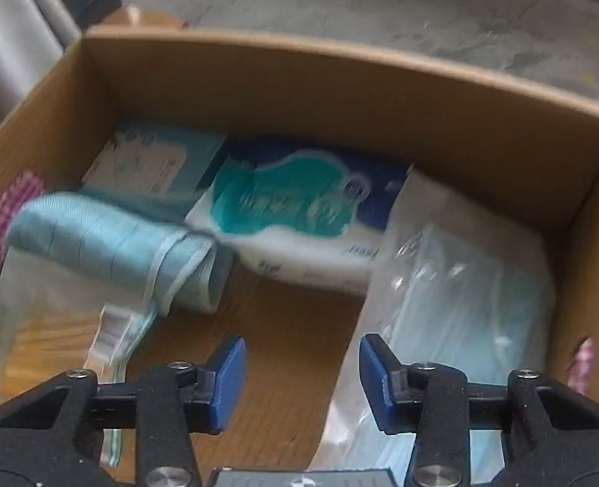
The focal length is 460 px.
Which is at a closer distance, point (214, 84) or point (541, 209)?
point (541, 209)

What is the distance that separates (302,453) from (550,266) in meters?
0.184

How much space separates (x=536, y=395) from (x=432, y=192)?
189 mm

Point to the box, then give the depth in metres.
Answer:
(369, 85), 0.232 metres

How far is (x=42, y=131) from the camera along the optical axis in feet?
0.964

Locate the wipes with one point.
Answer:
(301, 209)

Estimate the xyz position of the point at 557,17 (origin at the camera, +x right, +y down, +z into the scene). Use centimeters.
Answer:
(75.8, -66.3, 109.1)

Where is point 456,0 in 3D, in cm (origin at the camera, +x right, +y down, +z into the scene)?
(46.0, -71.0, 117.1)

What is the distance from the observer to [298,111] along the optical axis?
27.0 cm

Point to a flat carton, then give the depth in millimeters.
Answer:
[153, 159], 335 millimeters

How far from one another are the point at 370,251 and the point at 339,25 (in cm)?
110.3

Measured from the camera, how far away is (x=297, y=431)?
0.249 metres

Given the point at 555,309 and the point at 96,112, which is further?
the point at 96,112

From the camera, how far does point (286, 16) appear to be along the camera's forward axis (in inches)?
48.16

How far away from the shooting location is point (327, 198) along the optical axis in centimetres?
27.3

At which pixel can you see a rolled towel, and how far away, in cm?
[109, 240], 26.9 cm

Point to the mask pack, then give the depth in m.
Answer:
[456, 289], 0.245 m

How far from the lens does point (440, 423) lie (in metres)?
0.079

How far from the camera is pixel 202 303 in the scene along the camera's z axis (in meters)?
0.272

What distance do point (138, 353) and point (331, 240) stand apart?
0.146 metres

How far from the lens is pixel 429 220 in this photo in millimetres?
255

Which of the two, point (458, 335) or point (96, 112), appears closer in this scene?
point (458, 335)
